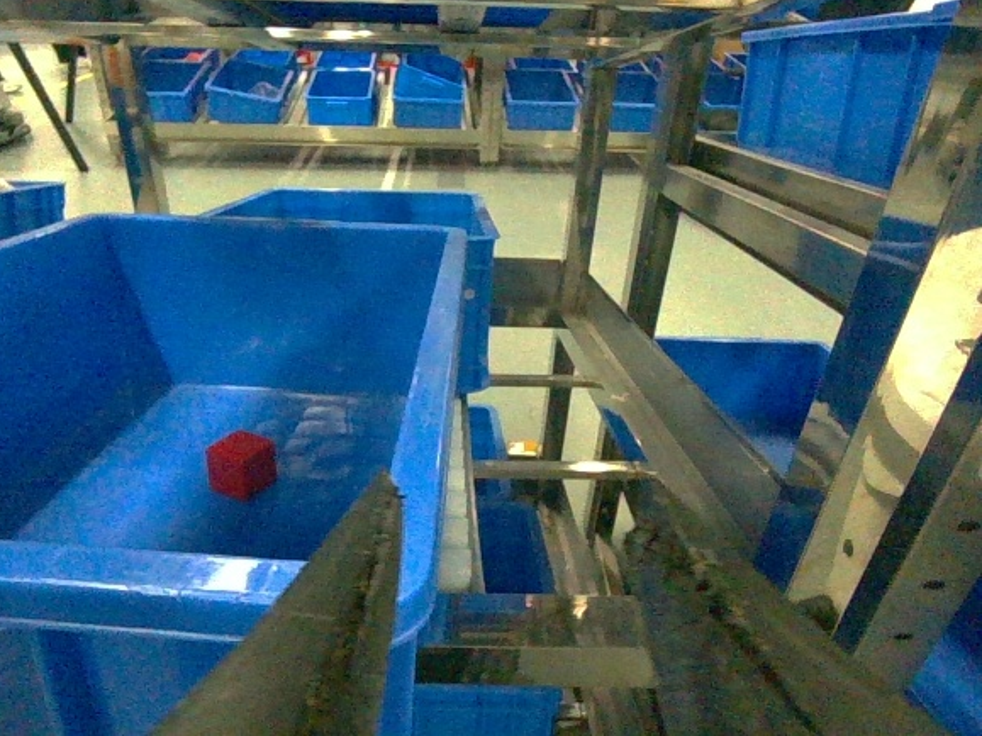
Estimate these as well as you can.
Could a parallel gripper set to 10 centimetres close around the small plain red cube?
Yes.
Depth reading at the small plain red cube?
Estimated at 48.7 centimetres.
